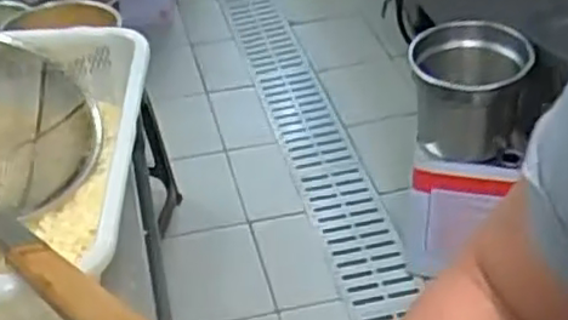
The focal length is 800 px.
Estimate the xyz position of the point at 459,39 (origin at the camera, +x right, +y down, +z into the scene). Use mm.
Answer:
(391, -269, 1795)

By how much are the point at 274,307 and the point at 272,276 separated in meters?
0.109

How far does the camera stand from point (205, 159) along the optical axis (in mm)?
2600

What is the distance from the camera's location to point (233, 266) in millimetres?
2169

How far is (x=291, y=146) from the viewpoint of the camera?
106.74 inches

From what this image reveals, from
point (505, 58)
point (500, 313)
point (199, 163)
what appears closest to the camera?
point (500, 313)

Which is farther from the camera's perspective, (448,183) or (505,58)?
(448,183)

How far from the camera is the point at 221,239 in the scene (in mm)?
2255

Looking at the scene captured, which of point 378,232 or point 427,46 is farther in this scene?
point 378,232

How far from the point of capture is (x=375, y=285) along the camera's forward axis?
2.081m

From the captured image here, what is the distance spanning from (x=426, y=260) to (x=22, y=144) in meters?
1.401

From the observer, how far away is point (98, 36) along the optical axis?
97.1 centimetres

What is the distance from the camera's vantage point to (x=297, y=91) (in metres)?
2.975

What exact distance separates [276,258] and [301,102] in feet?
2.842

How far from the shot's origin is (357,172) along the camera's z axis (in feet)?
8.351

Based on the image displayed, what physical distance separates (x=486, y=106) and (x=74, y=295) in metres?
1.270

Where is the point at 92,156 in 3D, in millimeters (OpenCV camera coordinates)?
(-205, -3, 845)

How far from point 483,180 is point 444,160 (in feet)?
0.310

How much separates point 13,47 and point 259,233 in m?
1.388

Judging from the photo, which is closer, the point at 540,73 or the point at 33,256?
the point at 33,256

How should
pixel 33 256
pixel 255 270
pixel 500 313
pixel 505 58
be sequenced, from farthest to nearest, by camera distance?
1. pixel 255 270
2. pixel 505 58
3. pixel 33 256
4. pixel 500 313

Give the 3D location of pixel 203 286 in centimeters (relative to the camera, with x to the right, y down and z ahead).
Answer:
(-20.9, 32.8, 205.2)

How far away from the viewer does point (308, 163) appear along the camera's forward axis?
8.572 ft
